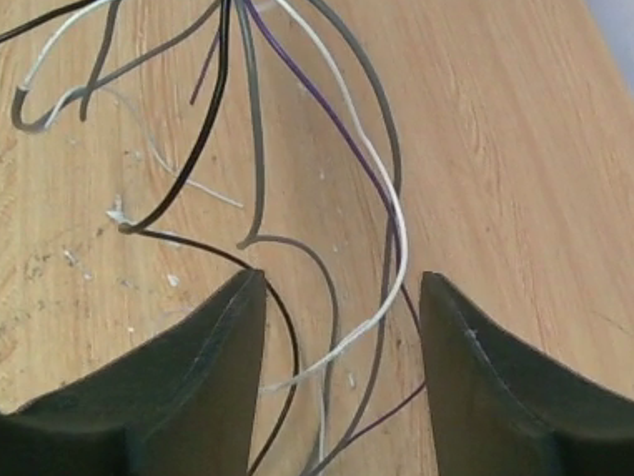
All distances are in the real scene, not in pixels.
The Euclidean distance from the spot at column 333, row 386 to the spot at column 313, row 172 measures 5.4 inches.
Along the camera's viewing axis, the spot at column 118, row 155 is 14.4 inches out.
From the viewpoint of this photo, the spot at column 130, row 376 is 3.5 inches away.
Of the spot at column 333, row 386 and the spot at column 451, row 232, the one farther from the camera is the spot at column 451, row 232.
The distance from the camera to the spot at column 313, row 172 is 16.5 inches.
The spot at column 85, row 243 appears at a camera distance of 13.2 inches.
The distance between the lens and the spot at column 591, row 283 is 19.2 inches.
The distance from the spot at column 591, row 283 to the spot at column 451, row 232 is 5.1 inches.
